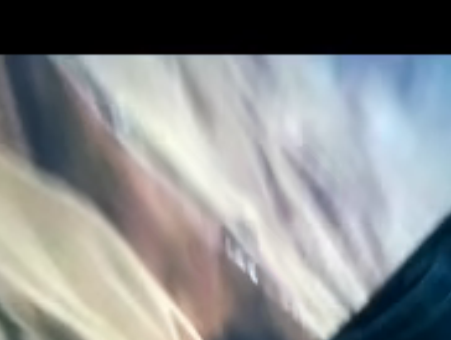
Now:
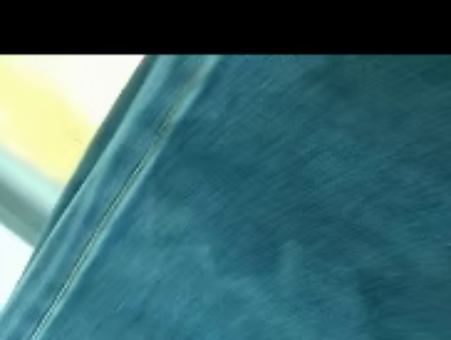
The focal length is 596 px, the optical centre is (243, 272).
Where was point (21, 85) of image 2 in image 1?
out of view
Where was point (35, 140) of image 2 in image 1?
out of view
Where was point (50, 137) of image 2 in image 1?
out of view
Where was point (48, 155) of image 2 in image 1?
out of view
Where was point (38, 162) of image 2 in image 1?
out of view
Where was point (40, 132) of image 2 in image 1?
out of view
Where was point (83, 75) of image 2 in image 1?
out of view
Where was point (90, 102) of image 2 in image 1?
out of view
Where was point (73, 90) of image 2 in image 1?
out of view
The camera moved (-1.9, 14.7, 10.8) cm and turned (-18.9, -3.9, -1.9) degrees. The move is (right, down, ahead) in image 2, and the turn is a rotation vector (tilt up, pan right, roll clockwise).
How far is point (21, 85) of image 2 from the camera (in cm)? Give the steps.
Match in image 1: out of view, so can't triangulate
Depth ≈ 23.9 cm
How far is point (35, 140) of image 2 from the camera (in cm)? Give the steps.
Match in image 1: out of view, so can't triangulate
Depth ≈ 24.2 cm
